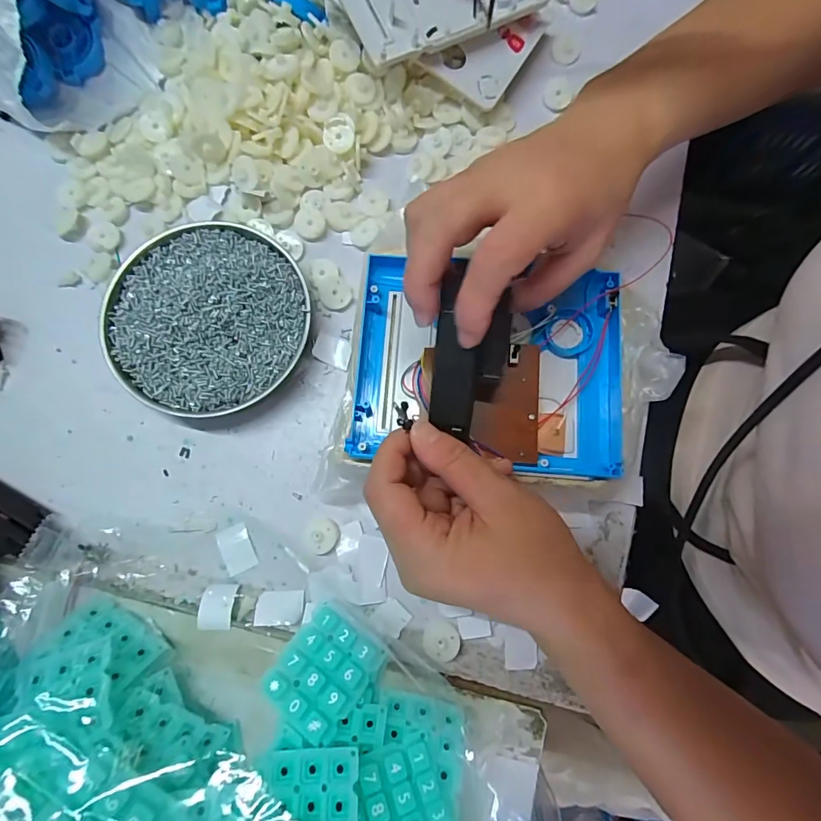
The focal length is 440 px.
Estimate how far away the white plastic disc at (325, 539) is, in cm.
28.9
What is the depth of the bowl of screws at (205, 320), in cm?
30.4
